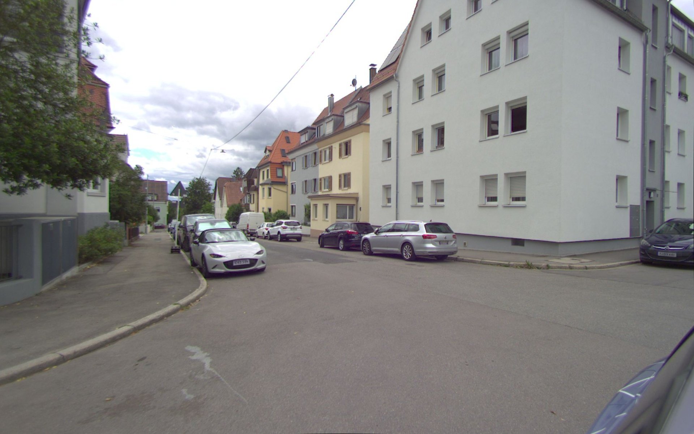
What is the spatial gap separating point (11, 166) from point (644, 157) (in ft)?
71.0

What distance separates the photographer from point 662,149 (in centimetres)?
1713

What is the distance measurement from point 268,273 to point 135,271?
3817 mm

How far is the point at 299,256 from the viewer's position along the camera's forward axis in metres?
14.0

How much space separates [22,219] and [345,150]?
93.1ft

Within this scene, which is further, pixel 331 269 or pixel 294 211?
pixel 294 211

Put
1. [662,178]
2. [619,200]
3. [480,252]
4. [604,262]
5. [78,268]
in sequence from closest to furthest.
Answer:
[78,268]
[604,262]
[480,252]
[619,200]
[662,178]

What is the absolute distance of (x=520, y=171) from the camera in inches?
567

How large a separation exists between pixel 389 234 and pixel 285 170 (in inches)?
1749

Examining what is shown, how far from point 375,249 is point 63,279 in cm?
1032

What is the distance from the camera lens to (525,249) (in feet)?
46.2

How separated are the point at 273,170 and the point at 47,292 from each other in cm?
4979

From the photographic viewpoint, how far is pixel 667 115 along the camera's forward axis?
17.3 m

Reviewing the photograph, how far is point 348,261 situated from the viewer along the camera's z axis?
12213mm

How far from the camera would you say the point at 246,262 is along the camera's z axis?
382 inches

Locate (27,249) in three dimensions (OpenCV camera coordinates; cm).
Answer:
(-565, 63, 645)

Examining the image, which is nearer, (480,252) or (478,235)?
(480,252)

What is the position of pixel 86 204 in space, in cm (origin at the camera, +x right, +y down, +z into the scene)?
(-1020, -34, 1430)

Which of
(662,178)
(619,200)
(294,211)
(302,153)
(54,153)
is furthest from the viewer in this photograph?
(294,211)

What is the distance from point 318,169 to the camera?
39.5m

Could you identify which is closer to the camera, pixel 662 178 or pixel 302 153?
pixel 662 178

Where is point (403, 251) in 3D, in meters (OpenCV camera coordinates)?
(2.28, 1.38, 13.39)

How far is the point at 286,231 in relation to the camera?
27.5m
